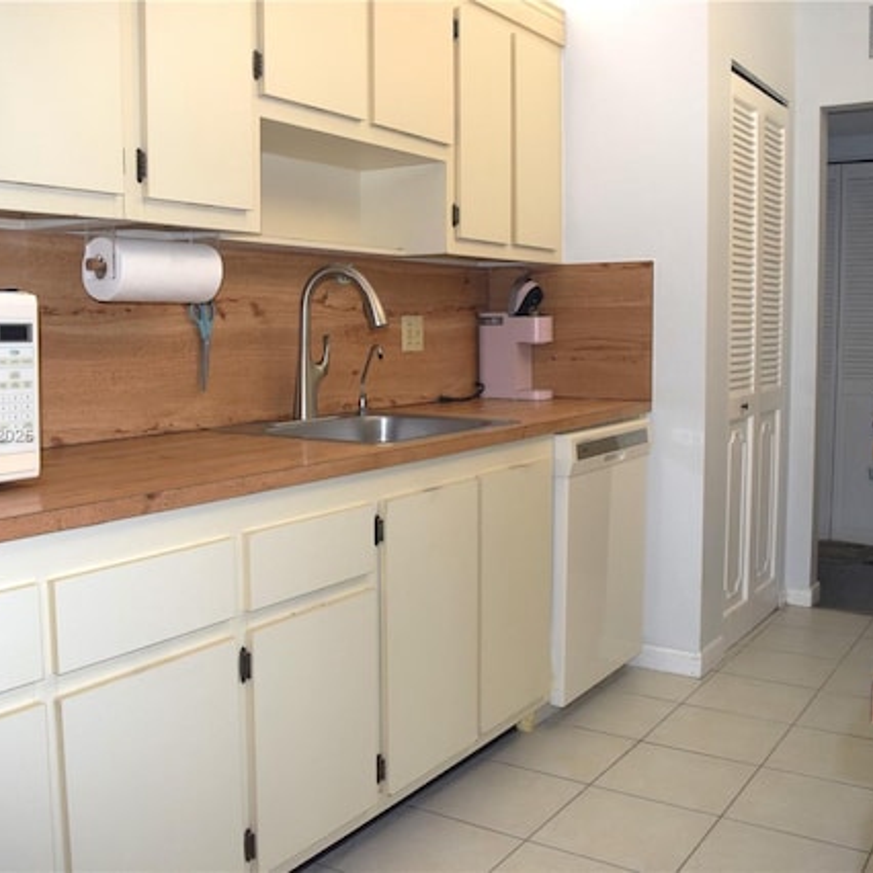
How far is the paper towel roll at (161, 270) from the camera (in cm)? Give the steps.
Endpoints: (81, 268), (224, 272)
Real size ≈ 30.1 cm
Size in pixels = √((224 - 81)² + (272 - 268)²) = 143 px
Focal length ≈ 1030 px
Depth = focal length · real size / size in pixels = 1030 · 30.1 / 143 = 216.8 cm
